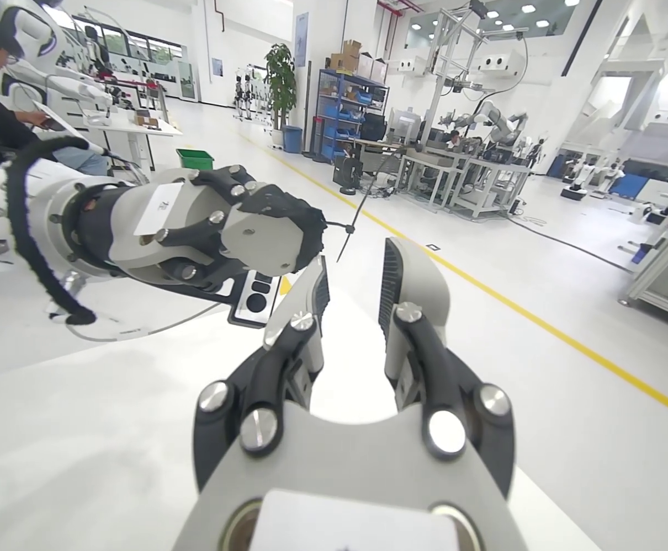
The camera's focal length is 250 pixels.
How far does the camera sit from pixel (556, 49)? Around 3994 mm.
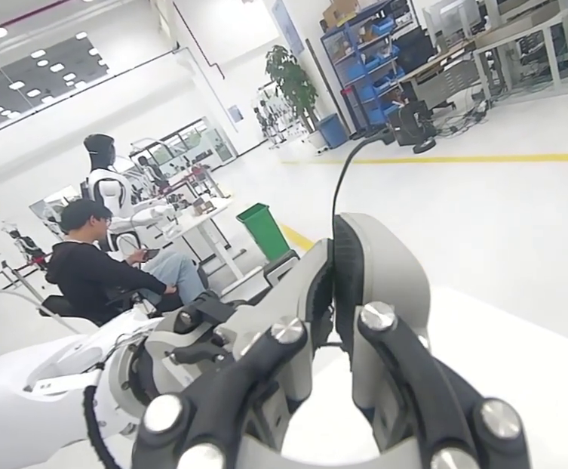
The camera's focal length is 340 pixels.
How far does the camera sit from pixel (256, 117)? Around 6426 mm.
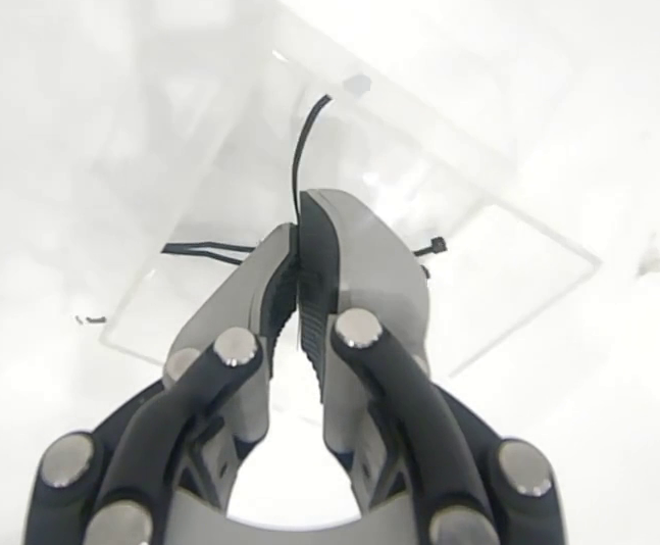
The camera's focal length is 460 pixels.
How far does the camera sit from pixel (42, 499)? Around 68 mm.
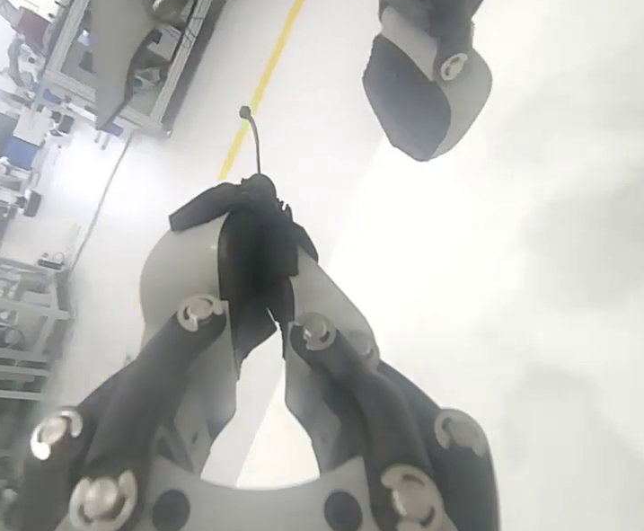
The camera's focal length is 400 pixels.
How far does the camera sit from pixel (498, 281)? Around 303 mm.
